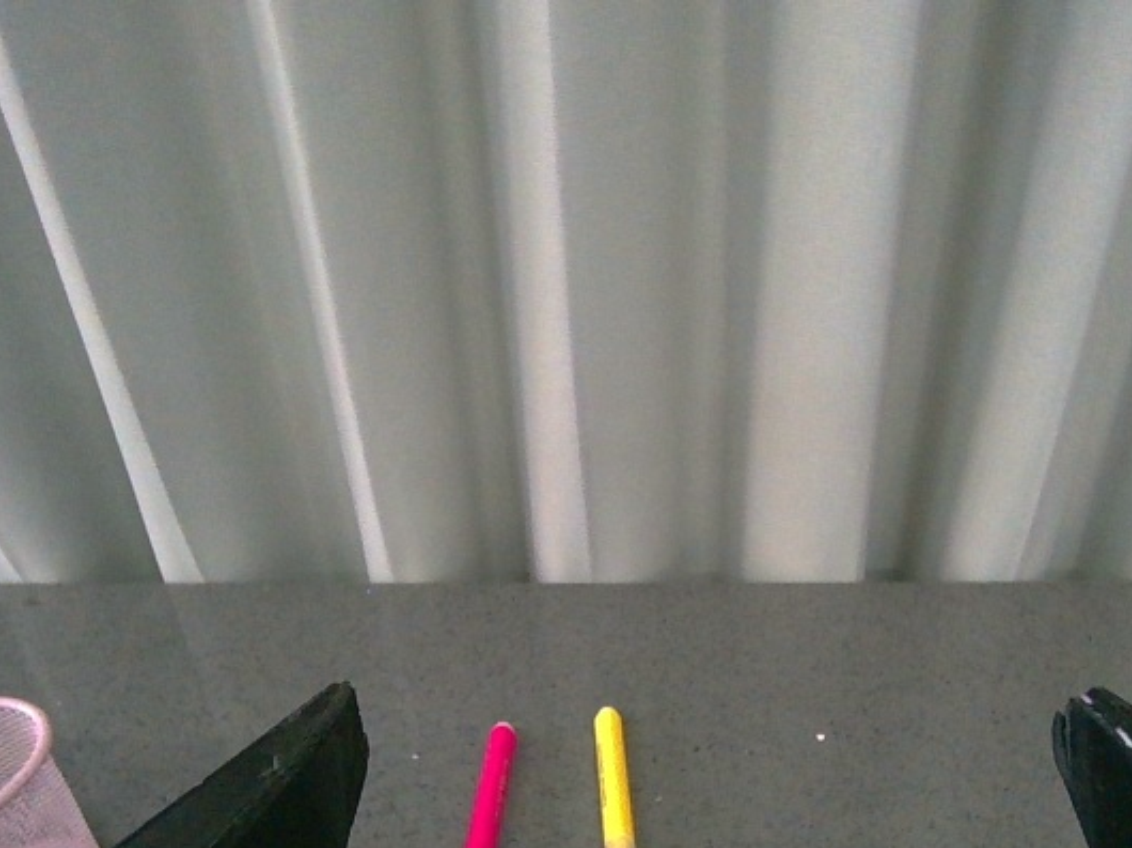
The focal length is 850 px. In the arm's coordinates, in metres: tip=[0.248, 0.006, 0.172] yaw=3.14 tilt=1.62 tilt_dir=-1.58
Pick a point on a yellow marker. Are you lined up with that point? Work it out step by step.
Yellow marker: pixel (616, 806)
Spot straight below the gripper: below the picture
Gap right in the picture ~ -0.022 m
Gap up in the picture ~ 0.249 m
Picture right, in the arm's axes = (cos(yaw), sin(yaw)) = (cos(3.14), sin(3.14)) = (-1.000, 0.002)
Picture up, in the arm's axes = (-sin(yaw), cos(yaw)) = (-0.002, -1.000)
Move = gap right * picture right + gap up * picture up = -0.022 * (-1.000, 0.002) + 0.249 * (-0.002, -1.000) = (0.022, -0.249) m
New position = tip + move = (0.248, 0.006) + (0.022, -0.249) = (0.270, -0.243) m
Distance to move = sqrt(0.022**2 + (-0.249)**2) = 0.250 m
Lined up (within 0.02 m)? 0.250 >= 0.02, so no
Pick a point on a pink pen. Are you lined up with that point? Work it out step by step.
Pink pen: pixel (483, 834)
Spot straight below the gripper: below the picture
Gap right in the picture ~ -0.089 m
Gap up in the picture ~ 0.232 m
Picture right, in the arm's axes = (cos(yaw), sin(yaw)) = (cos(3.14), sin(3.14)) = (-1.000, 0.002)
Picture up, in the arm's axes = (-sin(yaw), cos(yaw)) = (-0.002, -1.000)
Move = gap right * picture right + gap up * picture up = -0.089 * (-1.000, 0.002) + 0.232 * (-0.002, -1.000) = (0.089, -0.232) m
New position = tip + move = (0.248, 0.006) + (0.089, -0.232) = (0.337, -0.226) m
Distance to move = sqrt(0.089**2 + (-0.232)**2) = 0.248 m
Lined up (within 0.02 m)? 0.248 >= 0.02, so no
